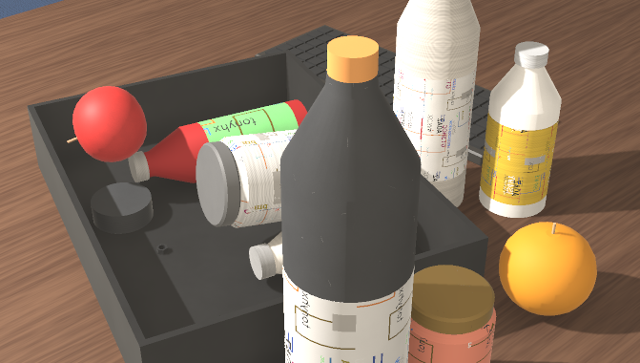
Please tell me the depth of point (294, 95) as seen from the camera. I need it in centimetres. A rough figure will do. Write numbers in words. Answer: One hundred nine centimetres
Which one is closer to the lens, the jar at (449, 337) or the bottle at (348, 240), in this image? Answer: The bottle
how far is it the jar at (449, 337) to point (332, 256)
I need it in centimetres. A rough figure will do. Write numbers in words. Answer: Fourteen centimetres
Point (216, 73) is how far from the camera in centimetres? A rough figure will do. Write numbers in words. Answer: One hundred five centimetres
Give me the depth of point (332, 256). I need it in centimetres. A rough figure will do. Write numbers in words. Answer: Fifty-eight centimetres
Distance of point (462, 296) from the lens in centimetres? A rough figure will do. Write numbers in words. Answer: Sixty-nine centimetres
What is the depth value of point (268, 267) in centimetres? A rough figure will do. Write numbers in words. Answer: Eighty-two centimetres
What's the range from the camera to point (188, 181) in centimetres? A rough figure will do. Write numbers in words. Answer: Ninety-seven centimetres
